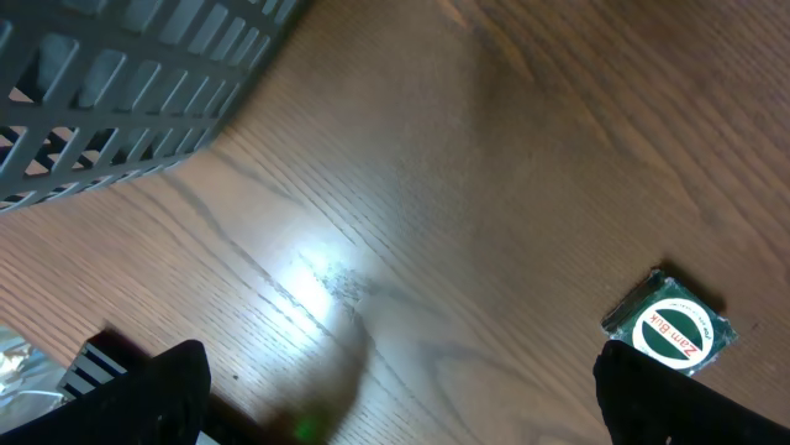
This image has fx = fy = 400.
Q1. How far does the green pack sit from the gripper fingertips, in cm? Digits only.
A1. 27.7

